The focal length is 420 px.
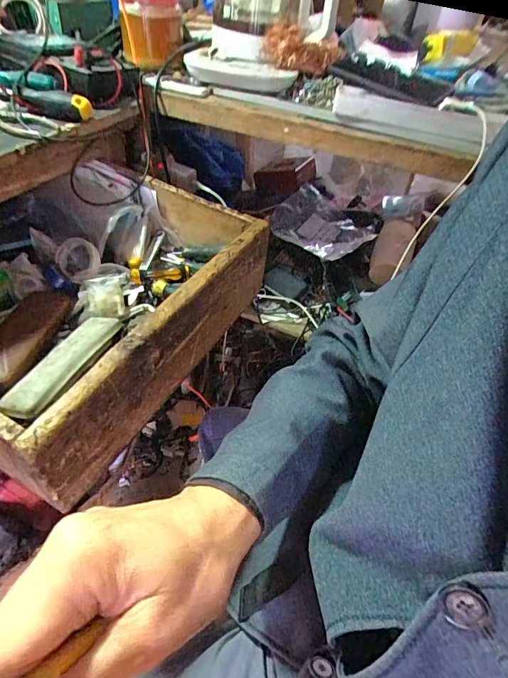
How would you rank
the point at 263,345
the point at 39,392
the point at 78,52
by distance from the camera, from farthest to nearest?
the point at 263,345 → the point at 78,52 → the point at 39,392

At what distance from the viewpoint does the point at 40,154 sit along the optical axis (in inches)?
19.67

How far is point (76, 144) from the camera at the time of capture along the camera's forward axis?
1.737ft

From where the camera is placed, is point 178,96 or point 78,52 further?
point 178,96

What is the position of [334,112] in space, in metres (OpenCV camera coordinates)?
(0.107, -0.298, 0.554)

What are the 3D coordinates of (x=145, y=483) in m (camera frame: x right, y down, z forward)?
(-0.263, 0.351, 1.020)

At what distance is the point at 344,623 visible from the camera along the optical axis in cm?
21.4

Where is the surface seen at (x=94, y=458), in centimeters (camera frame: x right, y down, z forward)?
(-15.4, 11.5, 40.4)

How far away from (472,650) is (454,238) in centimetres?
21.5

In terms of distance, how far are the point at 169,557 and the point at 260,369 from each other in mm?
874

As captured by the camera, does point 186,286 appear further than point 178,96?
No

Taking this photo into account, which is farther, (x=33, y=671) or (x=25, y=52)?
(x=25, y=52)

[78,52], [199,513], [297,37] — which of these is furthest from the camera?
[297,37]

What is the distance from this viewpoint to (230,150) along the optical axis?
1.015 meters

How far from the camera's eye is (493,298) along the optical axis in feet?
0.680

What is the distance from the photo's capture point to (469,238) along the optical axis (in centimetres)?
24.5

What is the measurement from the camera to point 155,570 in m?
0.195

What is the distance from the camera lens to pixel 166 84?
621mm

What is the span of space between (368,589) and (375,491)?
0.050 m

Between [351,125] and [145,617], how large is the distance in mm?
580

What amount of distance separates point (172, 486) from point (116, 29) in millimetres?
948

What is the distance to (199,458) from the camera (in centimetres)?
108.6

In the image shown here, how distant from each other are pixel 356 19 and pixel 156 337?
1.922ft
